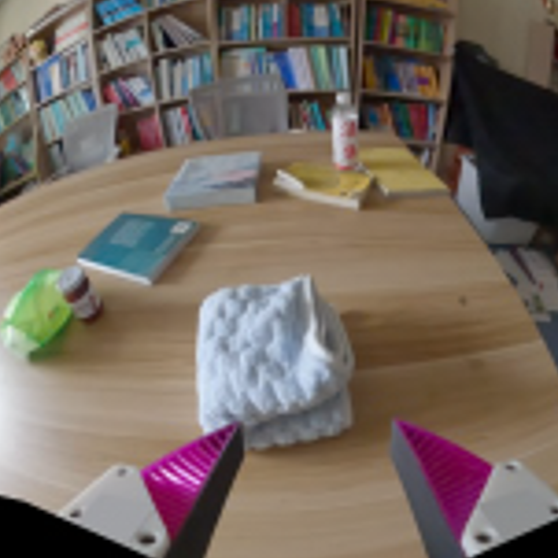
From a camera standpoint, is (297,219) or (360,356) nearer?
(360,356)

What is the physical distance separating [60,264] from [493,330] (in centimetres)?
88.2

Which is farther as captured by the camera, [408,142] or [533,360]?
[408,142]

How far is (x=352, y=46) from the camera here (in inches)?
59.01

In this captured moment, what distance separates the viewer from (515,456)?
270 mm

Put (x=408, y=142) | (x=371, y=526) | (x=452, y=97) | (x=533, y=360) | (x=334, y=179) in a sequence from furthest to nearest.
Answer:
(x=408, y=142), (x=452, y=97), (x=334, y=179), (x=533, y=360), (x=371, y=526)

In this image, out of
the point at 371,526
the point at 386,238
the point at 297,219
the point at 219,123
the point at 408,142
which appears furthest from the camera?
the point at 408,142

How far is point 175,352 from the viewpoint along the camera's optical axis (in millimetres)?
439

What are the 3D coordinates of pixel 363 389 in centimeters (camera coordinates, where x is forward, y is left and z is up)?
(37.5, -10.4, -13.7)

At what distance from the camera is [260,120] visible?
1450mm

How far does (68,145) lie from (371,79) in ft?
6.672

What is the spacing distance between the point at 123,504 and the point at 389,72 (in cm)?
219.0

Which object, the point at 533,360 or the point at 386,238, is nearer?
the point at 533,360

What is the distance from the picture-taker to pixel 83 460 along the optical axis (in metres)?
0.318

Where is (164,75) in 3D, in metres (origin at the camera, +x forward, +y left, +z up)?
(1.622, 0.745, 1.274)

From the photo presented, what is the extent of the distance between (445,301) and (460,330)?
60 millimetres

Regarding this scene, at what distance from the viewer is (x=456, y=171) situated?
195.0 centimetres

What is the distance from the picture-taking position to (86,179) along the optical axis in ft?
3.274

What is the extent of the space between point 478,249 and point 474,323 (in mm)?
201

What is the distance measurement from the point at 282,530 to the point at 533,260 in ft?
6.709

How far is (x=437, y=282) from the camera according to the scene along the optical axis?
494 millimetres

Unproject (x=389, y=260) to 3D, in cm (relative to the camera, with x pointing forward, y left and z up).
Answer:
(54.0, -19.2, 3.4)

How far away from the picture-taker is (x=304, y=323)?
34.0 cm
